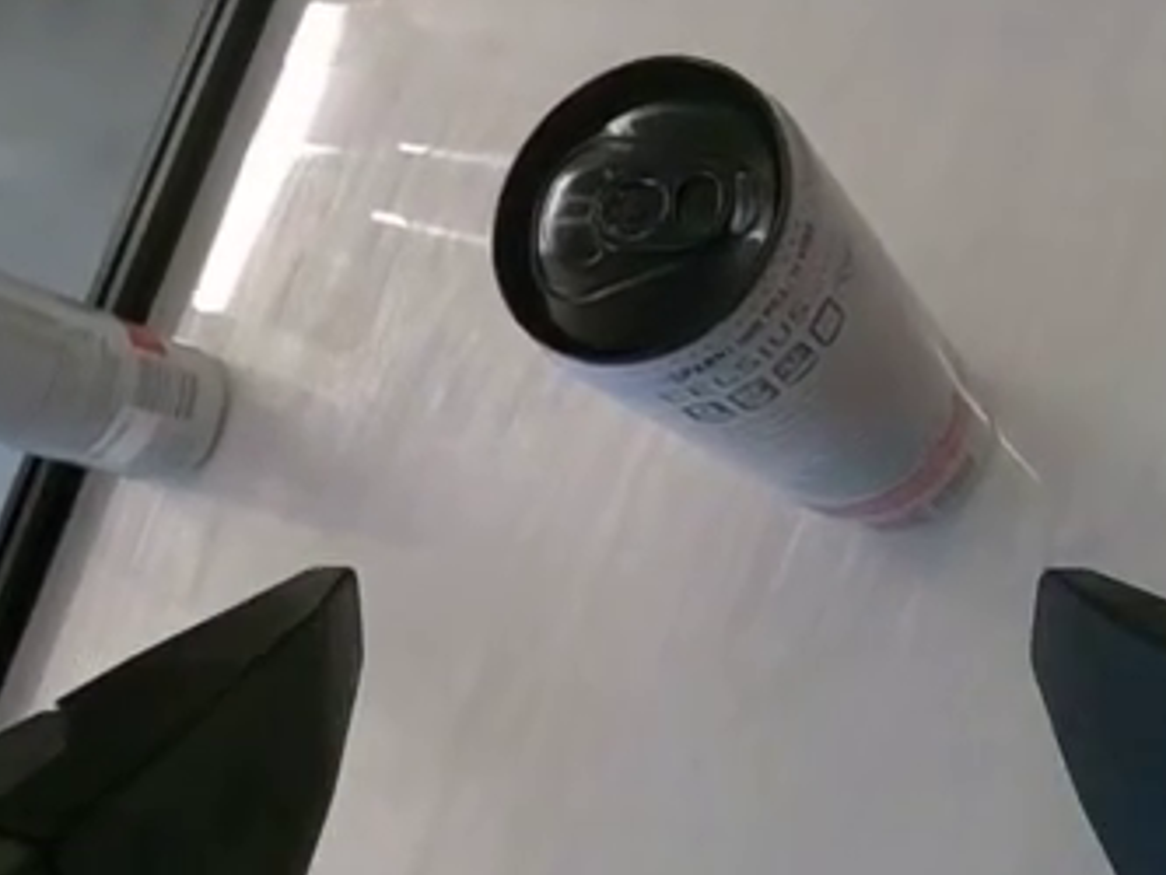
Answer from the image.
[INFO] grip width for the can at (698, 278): 49 mm
